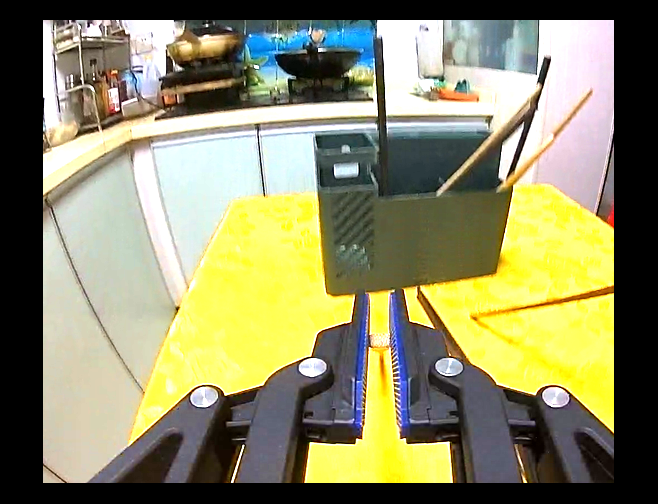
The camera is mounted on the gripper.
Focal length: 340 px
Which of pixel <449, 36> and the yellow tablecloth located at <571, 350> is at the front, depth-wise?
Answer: The yellow tablecloth located at <571, 350>.
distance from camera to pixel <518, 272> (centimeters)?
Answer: Approximately 38.3 centimeters.
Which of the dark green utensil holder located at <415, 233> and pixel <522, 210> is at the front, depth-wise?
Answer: The dark green utensil holder located at <415, 233>.
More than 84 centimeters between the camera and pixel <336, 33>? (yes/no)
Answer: Yes.
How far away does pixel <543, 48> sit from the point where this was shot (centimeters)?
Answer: Approximately 63.4 centimeters.
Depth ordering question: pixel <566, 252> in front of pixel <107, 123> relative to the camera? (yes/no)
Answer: Yes.
